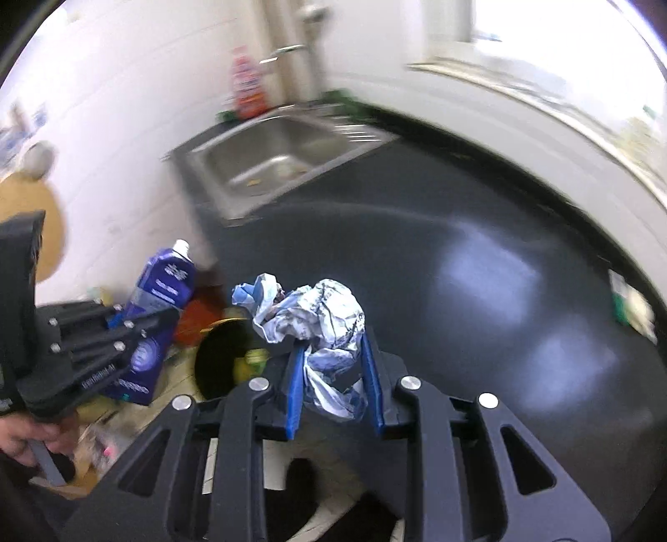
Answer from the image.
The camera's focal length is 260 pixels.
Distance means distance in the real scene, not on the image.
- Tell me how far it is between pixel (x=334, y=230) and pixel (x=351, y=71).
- 52.0 centimetres
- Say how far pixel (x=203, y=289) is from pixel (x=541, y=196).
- 122.7 centimetres
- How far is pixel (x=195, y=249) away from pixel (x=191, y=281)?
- 108.3 centimetres
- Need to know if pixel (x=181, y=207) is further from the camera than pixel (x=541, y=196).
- yes
